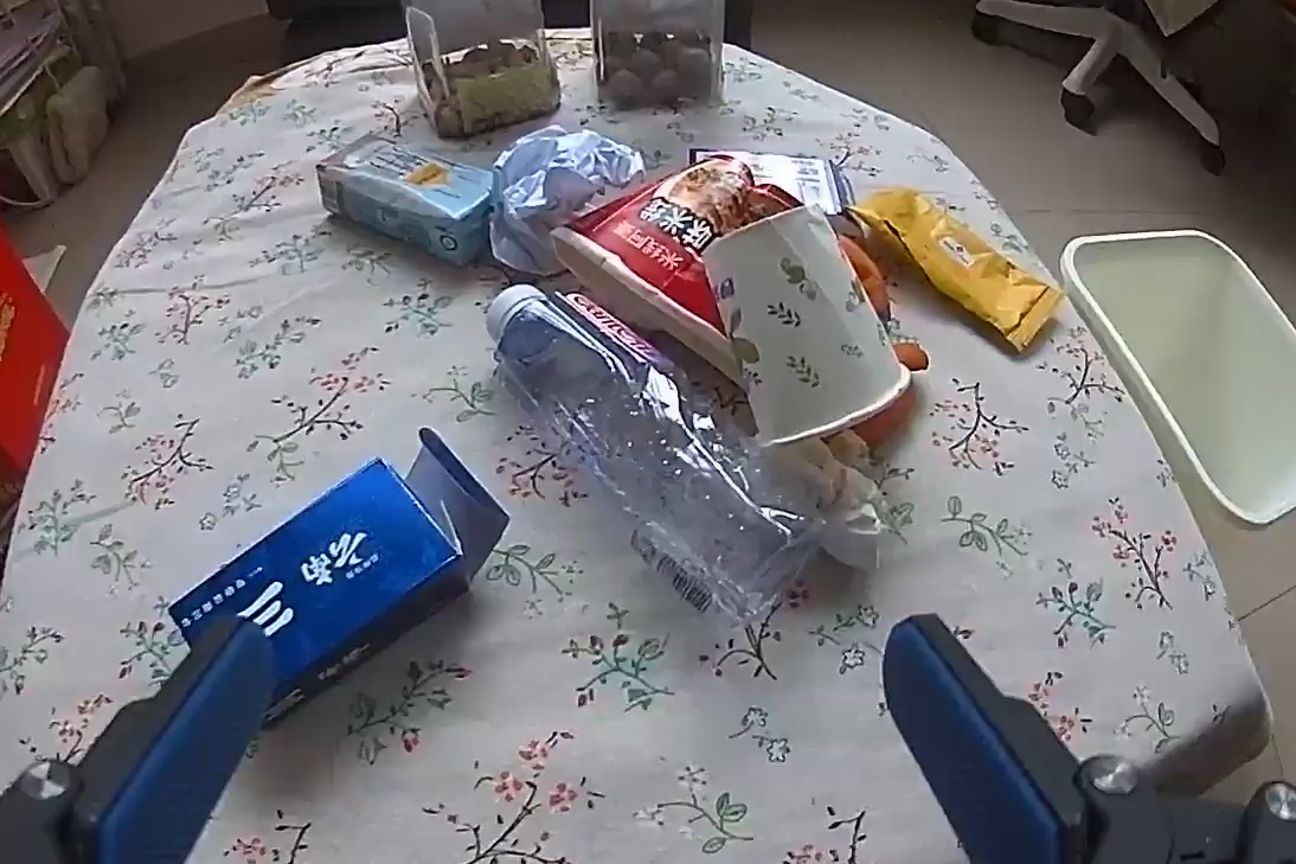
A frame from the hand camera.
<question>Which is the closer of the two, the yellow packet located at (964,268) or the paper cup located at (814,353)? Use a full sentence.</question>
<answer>Checking the yellow packet located at (964,268) against the paper cup located at (814,353), the one with less depth is the paper cup.</answer>
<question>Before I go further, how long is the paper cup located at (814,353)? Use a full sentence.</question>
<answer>Measured end to end, the paper cup located at (814,353) is approximately 8.0 centimeters.</answer>
